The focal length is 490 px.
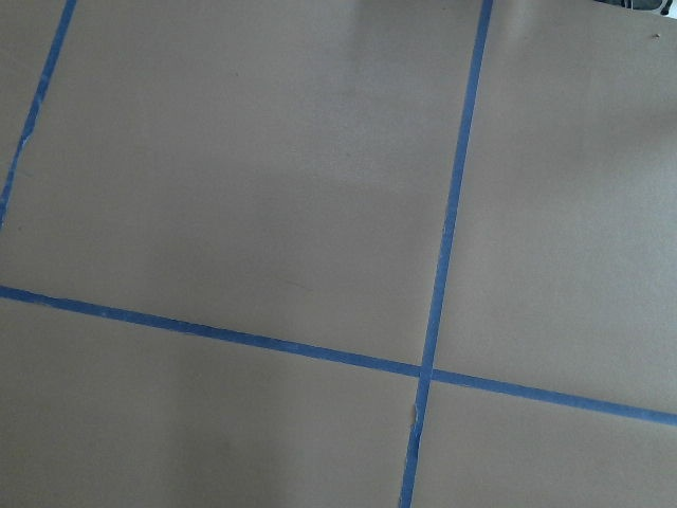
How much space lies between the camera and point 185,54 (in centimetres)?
47.2

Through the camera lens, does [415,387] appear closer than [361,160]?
Yes

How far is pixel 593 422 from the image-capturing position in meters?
0.436

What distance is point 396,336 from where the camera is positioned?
1.440ft

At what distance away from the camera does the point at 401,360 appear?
0.436 m

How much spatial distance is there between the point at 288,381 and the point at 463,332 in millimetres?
163

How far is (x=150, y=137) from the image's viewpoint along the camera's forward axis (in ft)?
1.498

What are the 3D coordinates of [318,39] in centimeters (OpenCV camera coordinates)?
(-2.1, -20.9, 48.1)

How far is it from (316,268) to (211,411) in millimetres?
153

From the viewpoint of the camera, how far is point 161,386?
1.382 feet

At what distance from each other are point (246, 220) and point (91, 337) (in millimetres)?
168

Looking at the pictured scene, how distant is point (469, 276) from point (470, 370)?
0.085 m

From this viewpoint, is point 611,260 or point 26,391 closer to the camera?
point 26,391

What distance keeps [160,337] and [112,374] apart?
0.050m

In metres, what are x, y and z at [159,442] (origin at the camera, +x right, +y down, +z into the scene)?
(-0.153, 0.161, 0.414)

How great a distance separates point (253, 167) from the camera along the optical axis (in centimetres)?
45.7

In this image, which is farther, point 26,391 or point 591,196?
point 591,196

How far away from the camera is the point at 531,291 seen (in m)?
0.452

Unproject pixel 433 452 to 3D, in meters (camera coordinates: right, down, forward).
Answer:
(0.081, 0.174, 0.425)

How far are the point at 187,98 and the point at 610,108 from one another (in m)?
0.415

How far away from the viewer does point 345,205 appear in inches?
17.95
